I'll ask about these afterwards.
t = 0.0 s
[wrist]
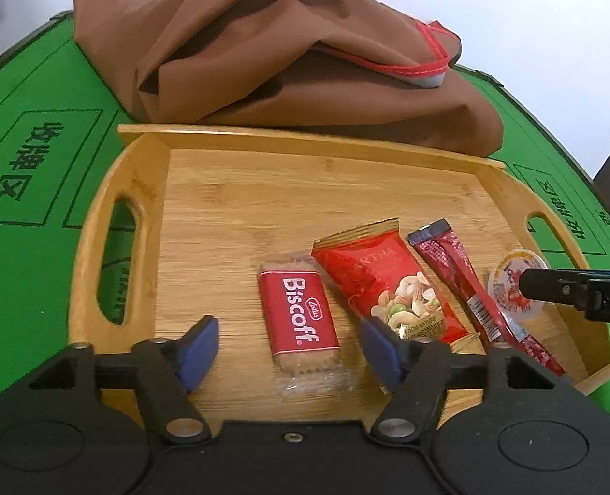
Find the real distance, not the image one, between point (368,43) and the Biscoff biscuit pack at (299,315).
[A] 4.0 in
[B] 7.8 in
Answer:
B
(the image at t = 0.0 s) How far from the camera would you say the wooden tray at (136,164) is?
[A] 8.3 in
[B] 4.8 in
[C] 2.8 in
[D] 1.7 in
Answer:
A
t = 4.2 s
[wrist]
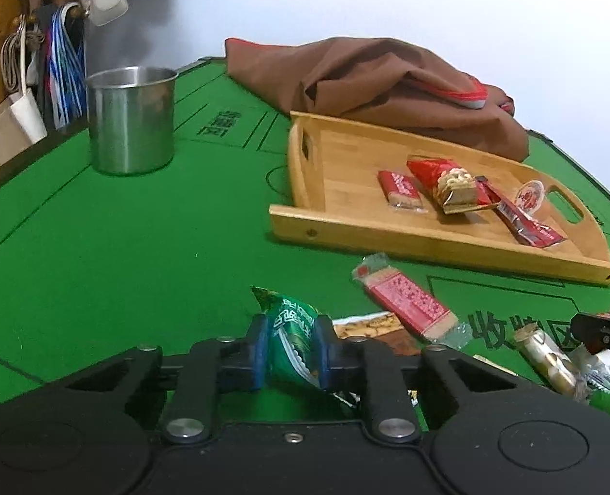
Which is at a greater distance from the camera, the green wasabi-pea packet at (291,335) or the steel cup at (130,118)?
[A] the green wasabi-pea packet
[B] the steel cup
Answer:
B
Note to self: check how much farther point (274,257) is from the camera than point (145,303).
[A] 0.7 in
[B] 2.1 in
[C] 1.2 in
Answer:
B
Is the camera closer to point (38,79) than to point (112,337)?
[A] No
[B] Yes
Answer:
A
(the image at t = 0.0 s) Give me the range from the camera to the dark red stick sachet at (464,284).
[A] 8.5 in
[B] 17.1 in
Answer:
A
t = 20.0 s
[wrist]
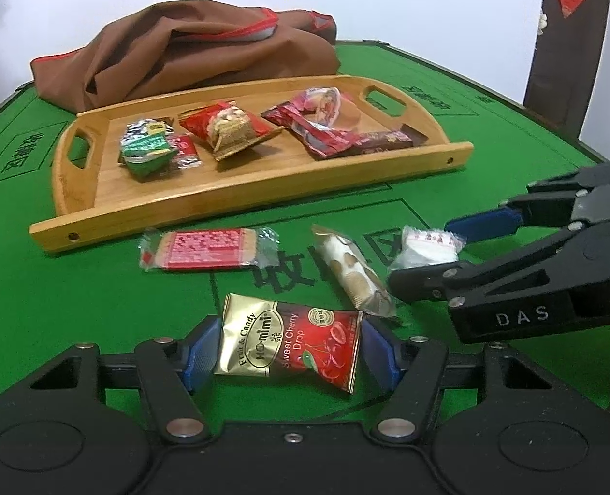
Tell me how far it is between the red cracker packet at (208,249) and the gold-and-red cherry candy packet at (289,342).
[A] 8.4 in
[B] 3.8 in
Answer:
B
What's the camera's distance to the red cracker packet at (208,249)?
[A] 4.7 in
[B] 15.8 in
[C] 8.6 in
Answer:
C
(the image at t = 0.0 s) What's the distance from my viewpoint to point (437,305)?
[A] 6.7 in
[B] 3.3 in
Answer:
A
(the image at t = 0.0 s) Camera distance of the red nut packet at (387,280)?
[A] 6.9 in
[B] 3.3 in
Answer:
A
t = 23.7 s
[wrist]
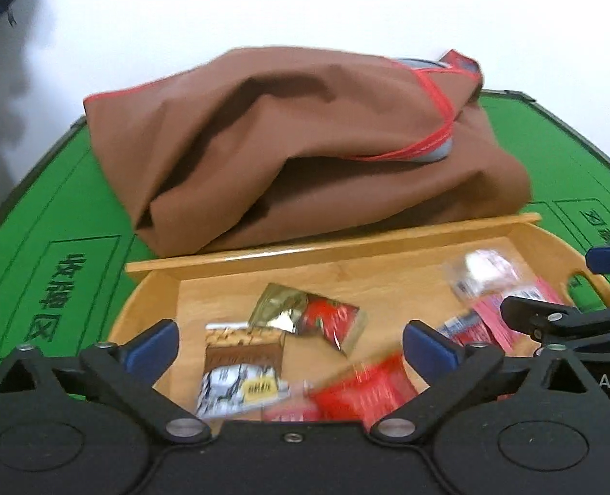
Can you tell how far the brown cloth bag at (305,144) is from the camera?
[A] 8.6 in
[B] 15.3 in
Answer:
A
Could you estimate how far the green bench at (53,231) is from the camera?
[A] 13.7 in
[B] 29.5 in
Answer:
A
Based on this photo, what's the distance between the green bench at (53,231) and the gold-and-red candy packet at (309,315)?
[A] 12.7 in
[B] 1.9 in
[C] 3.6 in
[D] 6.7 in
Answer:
A
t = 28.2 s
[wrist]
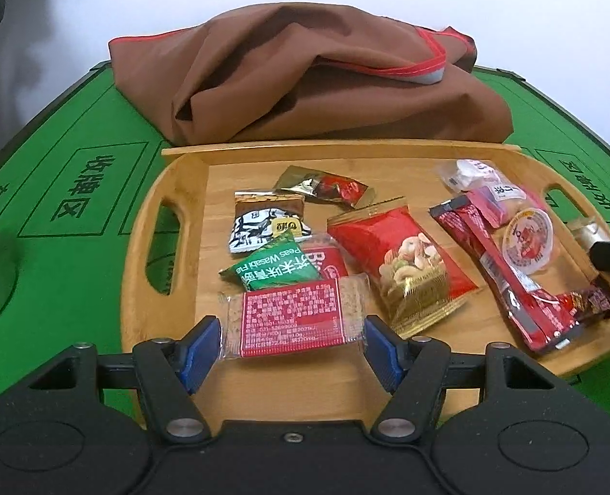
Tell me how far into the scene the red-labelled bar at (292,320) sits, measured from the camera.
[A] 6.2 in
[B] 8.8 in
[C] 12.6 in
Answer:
A
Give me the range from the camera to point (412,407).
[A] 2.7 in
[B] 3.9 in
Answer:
A
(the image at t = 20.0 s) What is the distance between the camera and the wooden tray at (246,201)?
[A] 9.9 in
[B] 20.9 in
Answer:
A
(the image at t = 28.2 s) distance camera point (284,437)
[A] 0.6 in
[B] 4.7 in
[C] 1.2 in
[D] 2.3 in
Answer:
D
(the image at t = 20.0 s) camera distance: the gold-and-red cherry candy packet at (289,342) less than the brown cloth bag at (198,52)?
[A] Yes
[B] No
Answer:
A
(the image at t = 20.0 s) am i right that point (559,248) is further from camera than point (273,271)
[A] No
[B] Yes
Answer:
A
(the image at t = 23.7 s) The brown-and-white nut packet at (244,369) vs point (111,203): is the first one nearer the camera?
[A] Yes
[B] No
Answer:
A
